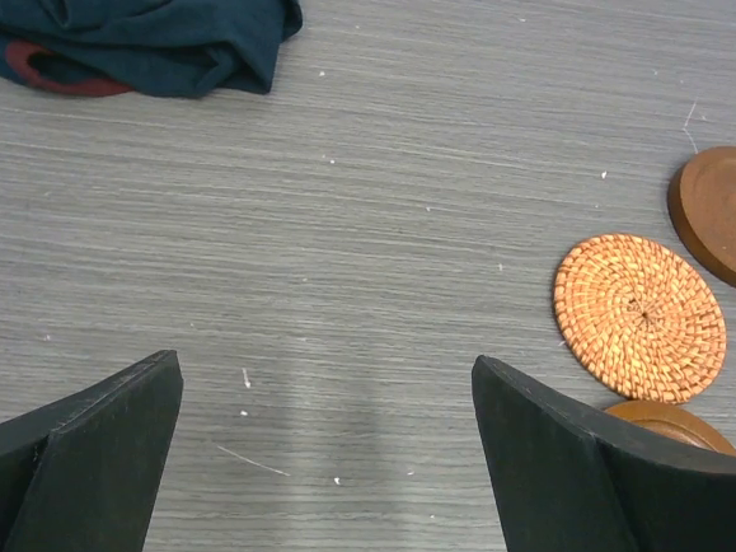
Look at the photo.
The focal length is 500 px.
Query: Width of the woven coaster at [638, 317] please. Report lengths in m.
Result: 0.107 m
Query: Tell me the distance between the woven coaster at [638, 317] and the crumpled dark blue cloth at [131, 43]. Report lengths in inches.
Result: 13.2 in
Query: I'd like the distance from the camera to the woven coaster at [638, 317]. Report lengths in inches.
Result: 11.4 in
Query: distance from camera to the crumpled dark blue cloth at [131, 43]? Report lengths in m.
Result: 0.286 m
